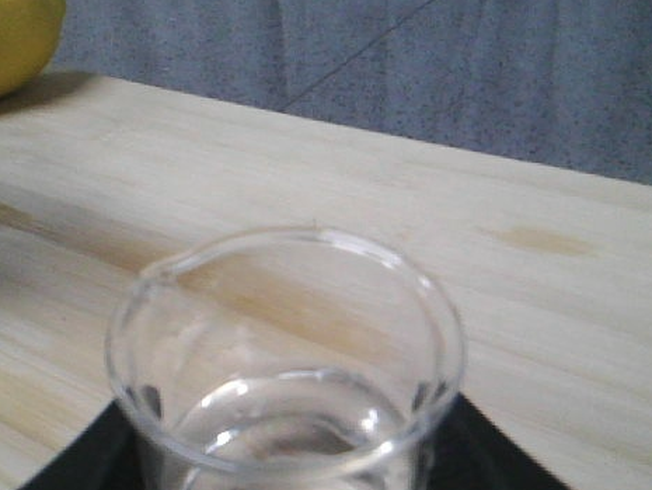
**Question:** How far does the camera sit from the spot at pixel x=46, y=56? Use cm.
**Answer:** 32.2 centimeters

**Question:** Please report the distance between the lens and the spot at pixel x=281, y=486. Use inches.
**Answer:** 4.3 inches

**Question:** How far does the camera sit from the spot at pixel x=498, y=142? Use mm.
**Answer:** 308 millimeters

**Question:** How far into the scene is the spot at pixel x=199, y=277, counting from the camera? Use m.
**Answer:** 0.122 meters

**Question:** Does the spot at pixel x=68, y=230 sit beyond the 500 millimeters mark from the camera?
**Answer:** no

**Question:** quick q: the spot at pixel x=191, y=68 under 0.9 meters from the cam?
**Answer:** yes

